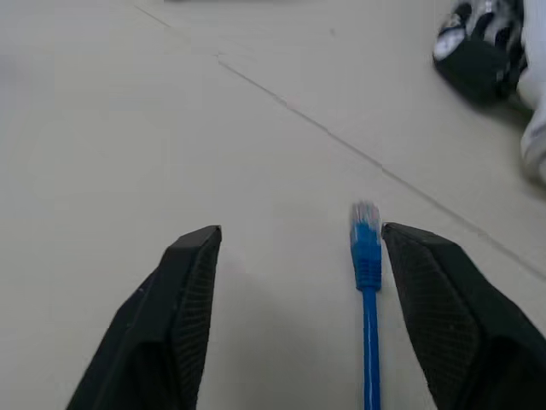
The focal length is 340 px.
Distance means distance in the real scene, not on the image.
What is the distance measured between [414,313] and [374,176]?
0.12 meters

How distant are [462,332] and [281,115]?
0.17 metres

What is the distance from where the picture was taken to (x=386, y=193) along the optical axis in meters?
0.18

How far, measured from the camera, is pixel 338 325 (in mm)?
126

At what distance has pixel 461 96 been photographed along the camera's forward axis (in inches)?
10.22

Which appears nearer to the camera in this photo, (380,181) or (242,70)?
(380,181)

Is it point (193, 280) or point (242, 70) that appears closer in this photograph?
point (193, 280)

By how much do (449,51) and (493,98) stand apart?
52 mm

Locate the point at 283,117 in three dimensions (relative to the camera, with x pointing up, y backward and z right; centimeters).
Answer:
(5.5, -21.2, 0.9)

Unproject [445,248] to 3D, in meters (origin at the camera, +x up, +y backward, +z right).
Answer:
(-0.010, -0.074, 0.039)

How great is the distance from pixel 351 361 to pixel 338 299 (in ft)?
0.08

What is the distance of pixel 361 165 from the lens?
19.5 centimetres

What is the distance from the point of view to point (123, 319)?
0.203ft

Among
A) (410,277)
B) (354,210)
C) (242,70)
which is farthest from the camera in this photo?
(242,70)

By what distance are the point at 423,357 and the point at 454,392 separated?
0.01m

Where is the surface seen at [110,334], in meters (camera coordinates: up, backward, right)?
(-0.023, -0.060, -0.029)

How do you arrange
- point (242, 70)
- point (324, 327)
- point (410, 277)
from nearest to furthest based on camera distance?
point (410, 277)
point (324, 327)
point (242, 70)

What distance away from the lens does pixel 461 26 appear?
265 mm

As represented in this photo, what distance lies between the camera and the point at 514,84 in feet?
0.76

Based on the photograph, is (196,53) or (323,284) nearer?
(323,284)

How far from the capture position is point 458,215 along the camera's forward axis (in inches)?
7.14

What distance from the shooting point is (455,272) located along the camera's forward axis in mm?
67
